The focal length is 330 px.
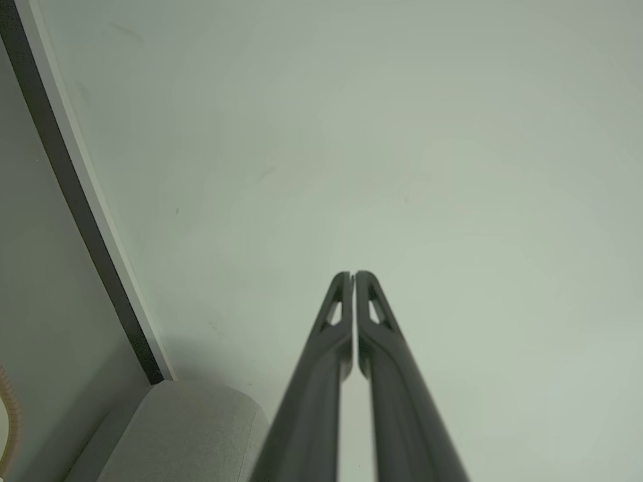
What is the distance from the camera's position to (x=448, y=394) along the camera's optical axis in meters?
0.81

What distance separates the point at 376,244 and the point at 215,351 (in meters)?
0.47

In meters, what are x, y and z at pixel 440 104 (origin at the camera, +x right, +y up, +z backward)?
(0.183, 0.211, -0.497)

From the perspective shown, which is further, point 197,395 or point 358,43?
point 197,395

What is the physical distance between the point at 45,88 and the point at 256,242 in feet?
1.31

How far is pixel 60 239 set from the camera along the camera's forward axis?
1.974 ft

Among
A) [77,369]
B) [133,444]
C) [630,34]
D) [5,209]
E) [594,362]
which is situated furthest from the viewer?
[594,362]

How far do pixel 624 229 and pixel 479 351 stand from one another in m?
0.38

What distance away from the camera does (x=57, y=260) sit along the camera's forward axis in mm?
592

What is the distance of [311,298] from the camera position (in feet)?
2.27

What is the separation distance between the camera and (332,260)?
644 mm

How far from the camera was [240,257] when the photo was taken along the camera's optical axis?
655 mm

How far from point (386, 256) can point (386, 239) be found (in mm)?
36

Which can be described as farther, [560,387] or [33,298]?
[560,387]

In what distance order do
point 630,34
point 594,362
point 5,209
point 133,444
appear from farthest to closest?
point 594,362
point 133,444
point 5,209
point 630,34

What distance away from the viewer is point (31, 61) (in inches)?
19.87

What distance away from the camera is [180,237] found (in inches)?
25.30

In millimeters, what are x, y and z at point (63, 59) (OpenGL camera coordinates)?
(-383, 271, -506)

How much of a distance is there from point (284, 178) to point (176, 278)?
0.32m

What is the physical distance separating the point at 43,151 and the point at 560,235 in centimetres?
92.4

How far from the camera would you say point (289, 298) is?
27.43 inches

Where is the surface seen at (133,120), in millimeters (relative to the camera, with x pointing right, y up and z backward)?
(-299, 193, -543)

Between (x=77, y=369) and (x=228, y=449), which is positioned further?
(x=77, y=369)
